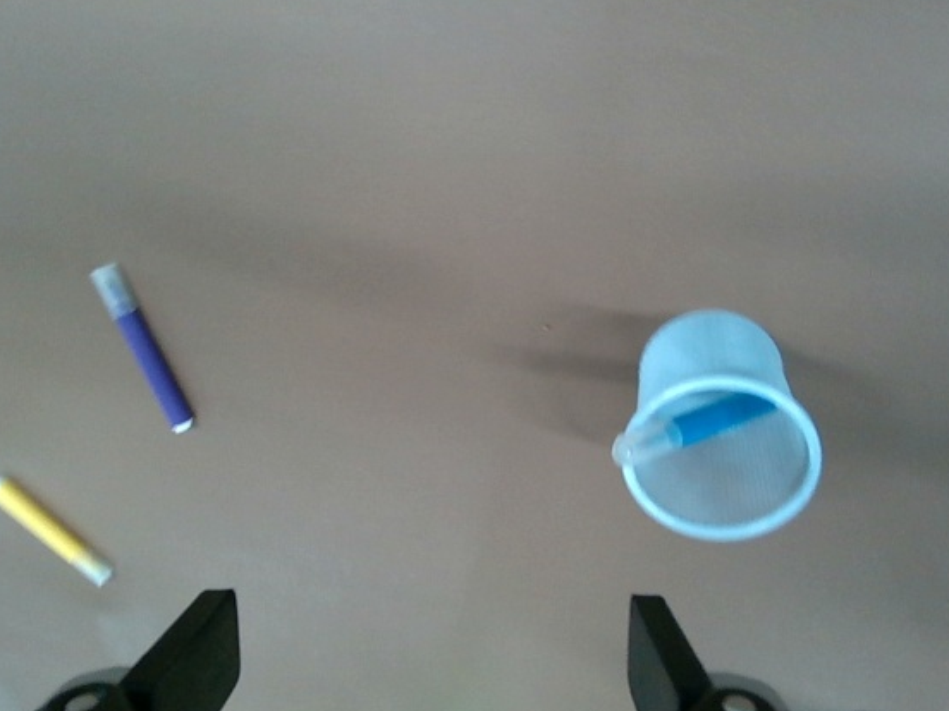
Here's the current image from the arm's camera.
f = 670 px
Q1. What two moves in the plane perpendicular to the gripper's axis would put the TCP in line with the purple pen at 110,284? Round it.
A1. Go 25 centimeters left and 8 centimeters up.

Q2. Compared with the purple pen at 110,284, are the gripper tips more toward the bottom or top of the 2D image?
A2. The gripper tips are nearer the bottom of the 2D image than the purple pen at 110,284.

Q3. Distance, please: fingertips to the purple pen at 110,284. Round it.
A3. About 41 centimeters straight-line.

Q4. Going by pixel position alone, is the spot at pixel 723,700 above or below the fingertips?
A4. In the image, the spot at pixel 723,700 is below the fingertips.

